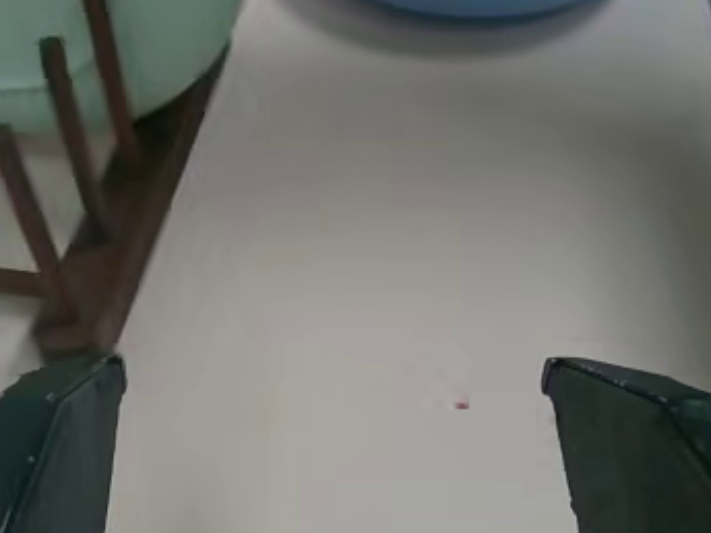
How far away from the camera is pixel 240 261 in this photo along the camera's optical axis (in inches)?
11.85

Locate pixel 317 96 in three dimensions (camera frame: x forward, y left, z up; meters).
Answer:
(0.369, 0.018, 0.076)

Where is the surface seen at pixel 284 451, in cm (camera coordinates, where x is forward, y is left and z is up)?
(24.7, 2.2, -5.7)

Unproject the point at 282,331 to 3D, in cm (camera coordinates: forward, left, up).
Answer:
(28.0, 2.6, -2.3)

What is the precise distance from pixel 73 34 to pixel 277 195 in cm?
9.9

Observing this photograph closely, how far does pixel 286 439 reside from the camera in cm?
25.0

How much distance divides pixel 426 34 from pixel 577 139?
96 mm

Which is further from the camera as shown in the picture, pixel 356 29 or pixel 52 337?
pixel 356 29

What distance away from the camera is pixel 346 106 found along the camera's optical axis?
14.31 inches

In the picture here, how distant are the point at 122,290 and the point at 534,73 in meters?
0.22

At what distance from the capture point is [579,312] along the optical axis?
0.947 feet

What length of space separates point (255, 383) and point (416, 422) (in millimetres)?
54

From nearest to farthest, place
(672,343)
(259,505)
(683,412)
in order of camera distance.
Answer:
(683,412) → (259,505) → (672,343)

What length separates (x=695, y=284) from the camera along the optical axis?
11.81 inches

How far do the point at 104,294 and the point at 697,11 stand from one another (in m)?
0.32

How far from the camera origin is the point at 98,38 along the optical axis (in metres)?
0.26

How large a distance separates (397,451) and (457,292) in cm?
6.9

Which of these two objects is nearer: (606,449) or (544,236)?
(606,449)

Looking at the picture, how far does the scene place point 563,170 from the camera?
340 millimetres

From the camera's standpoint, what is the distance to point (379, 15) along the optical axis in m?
0.41

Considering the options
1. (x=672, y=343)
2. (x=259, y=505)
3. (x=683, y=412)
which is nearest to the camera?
(x=683, y=412)

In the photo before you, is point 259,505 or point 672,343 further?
point 672,343

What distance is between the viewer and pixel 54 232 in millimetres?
308
